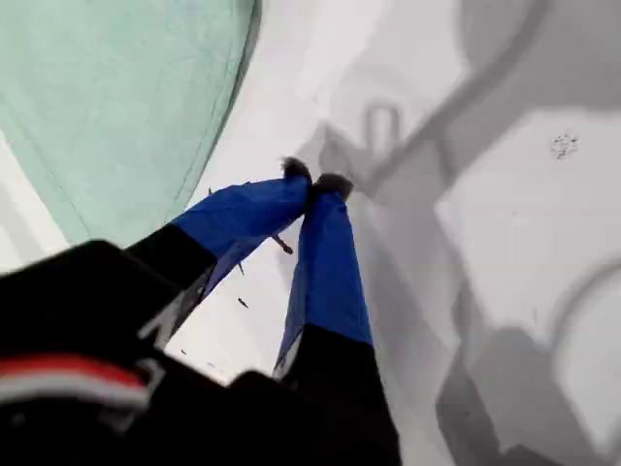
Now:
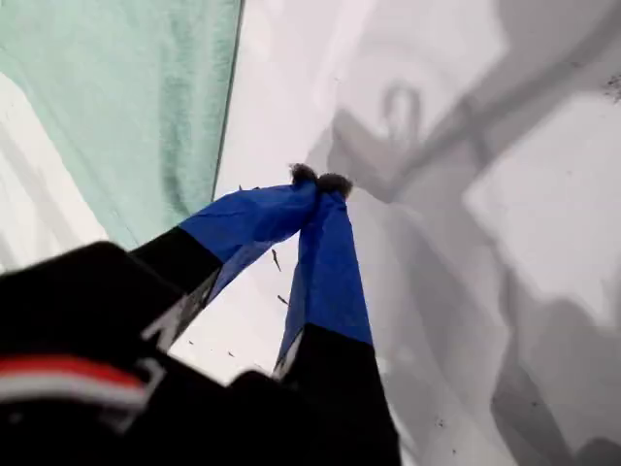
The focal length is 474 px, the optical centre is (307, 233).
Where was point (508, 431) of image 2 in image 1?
[449, 432]
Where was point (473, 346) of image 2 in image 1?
[425, 355]
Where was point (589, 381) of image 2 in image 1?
[522, 392]
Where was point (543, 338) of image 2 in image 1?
[487, 352]
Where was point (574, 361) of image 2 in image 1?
[511, 374]
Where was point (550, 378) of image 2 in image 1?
[489, 387]
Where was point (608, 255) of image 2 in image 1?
[548, 286]
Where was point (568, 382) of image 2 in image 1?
[504, 392]
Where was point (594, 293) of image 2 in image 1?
[533, 317]
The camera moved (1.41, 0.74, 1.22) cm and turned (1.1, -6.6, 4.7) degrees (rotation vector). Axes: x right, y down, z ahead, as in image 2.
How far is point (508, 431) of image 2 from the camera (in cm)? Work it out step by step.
Same point in image 1: (449, 432)
Lens distortion: small
With the camera's turn undone = (449, 432) rotated by (-1.1, 6.6, -4.7) degrees = (530, 437)
Parallax in x = 530 - 508 = 22 px
Pixels from centre = 530 - 307 = 223 px
Depth = (focal length × move right - pixels from centre × move ahead) / parallax = (474 × 1.41 - 223 × 1.22) / 22 = (668.34 - 272.06) / 22 = 396.28 / 22 = 18.0 cm
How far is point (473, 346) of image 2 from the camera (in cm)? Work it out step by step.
Same point in image 1: (425, 355)
Lens distortion: small
With the camera's turn undone = (425, 355) rotated by (-1.1, 6.6, -4.7) degrees = (496, 357)
Parallax in x = 496 - 473 = 23 px
Pixels from centre = 496 - 307 = 189 px
Depth = (focal length × move right - pixels from centre × move ahead) / parallax = (474 × 1.41 - 189 × 1.22) / 23 = (668.34 - 230.58) / 23 = 437.76 / 23 = 19.0 cm
